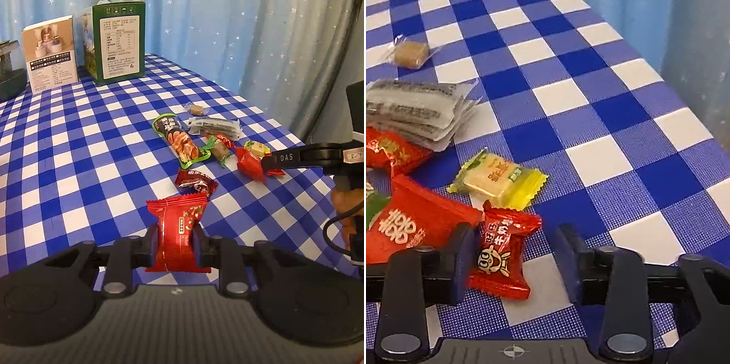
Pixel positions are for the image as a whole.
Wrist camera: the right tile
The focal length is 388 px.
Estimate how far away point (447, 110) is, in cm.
21.5
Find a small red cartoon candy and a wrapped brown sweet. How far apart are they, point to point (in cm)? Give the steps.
Small red cartoon candy: at (502, 250), depth ≈ 15.9 cm
Wrapped brown sweet: at (411, 54), depth ≈ 28.3 cm
Offset across the image ≈ 13.3 cm
Depth offset = 28.3 - 15.9 = 12.4 cm
Straight-line distance = √(offset across the image² + depth offset²) = √(13.3² + 12.4²) = 18.2 cm
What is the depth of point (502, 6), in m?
0.332
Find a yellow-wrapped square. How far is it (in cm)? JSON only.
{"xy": [496, 178], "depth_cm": 19.2}
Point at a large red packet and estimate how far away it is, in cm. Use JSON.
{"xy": [421, 222], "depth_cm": 16.3}
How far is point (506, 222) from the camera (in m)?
0.165
